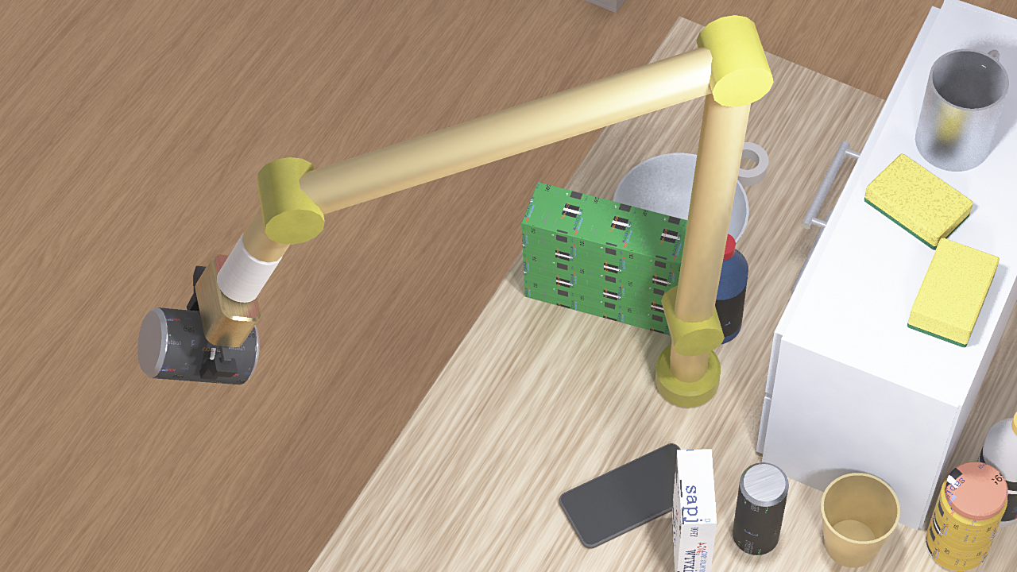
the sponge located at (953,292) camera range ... 2.04 m.
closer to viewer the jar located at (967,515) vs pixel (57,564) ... The jar located at (967,515).
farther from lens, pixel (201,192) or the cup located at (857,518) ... Pixel (201,192).
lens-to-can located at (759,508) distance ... 2.14 m.
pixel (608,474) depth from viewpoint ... 2.29 m.
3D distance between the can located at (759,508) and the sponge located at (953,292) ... 0.31 m.
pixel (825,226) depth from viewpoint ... 2.22 m.
